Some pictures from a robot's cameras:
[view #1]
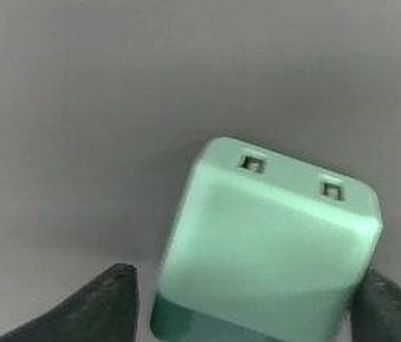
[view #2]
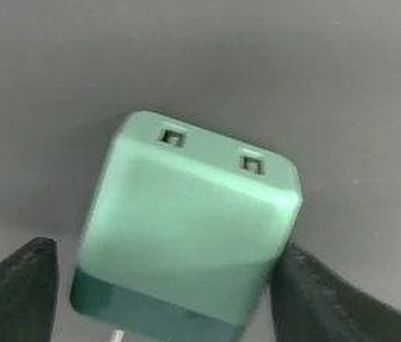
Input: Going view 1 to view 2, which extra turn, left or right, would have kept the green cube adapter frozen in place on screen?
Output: Left.
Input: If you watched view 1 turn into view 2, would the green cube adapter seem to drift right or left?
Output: Left.
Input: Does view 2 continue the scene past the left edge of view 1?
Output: No.
